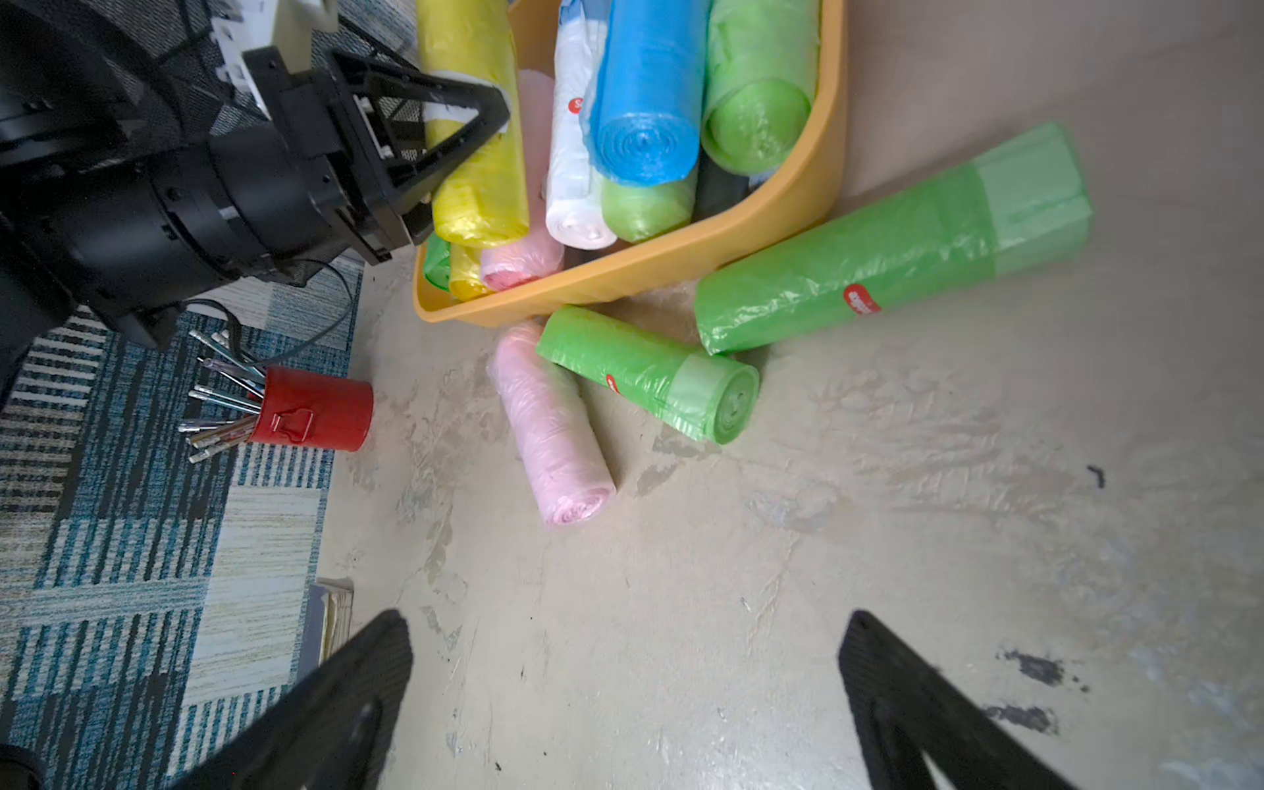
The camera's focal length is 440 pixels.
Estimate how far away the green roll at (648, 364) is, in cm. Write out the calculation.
Physical size ~ 3.9 cm
Edges: (635, 403), (659, 336)
Apparent size = sqrt((659 - 635)**2 + (403 - 336)**2) = 71 px
Depth = focal length * physical size / apparent size = 440 * 3.9 / 71 = 24.2 cm
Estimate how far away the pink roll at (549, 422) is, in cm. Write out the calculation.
Physical size ~ 5.2 cm
Edges: (515, 436), (585, 409)
Apparent size = sqrt((585 - 515)**2 + (436 - 409)**2) = 75 px
Depth = focal length * physical size / apparent size = 440 * 5.2 / 75 = 30.5 cm
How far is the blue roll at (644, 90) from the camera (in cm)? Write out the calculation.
Physical size ~ 4.3 cm
Edges: (597, 87), (702, 95)
Apparent size = sqrt((702 - 597)**2 + (95 - 87)**2) = 105 px
Depth = focal length * physical size / apparent size = 440 * 4.3 / 105 = 18.0 cm
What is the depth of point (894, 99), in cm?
22.8
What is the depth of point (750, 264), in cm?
22.2
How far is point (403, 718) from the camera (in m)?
0.416
